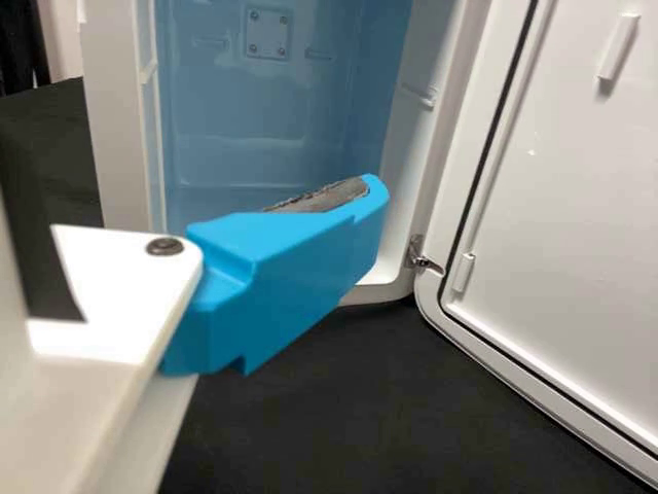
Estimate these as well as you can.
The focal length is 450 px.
The camera's distance to the spot at pixel [115, 154] comes out to 29.9 centimetres.
The photo places the spot at pixel [648, 151] at a depth of 24.5 centimetres.
Looking through the camera, the spot at pixel [385, 250] is about 41.5 centimetres away.
Between the spot at pixel [315, 145] and the spot at pixel [192, 69], the one closer to the camera is the spot at pixel [192, 69].
The camera is separated from the spot at pixel [319, 345] by 36.0 centimetres.
From where the picture was taken, the spot at pixel [442, 21] is about 32.7 centimetres away.
